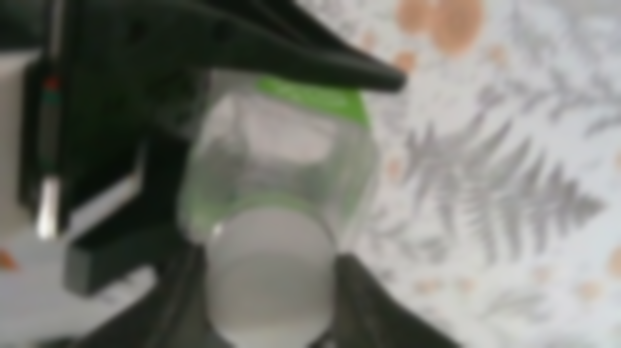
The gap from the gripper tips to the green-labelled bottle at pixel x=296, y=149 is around 4 cm.
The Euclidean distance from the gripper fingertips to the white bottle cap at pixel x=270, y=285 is 1 cm.
